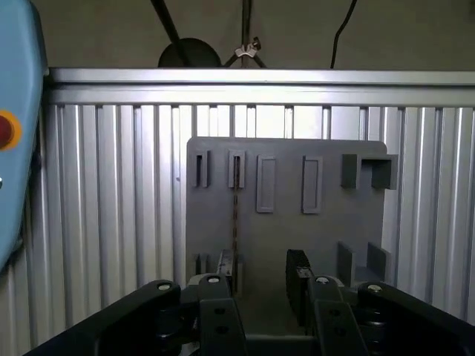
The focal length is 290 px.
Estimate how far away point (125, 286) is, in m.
0.317
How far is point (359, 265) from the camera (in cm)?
31.0
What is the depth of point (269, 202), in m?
0.298
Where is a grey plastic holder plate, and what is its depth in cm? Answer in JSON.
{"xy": [295, 205], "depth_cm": 30.4}
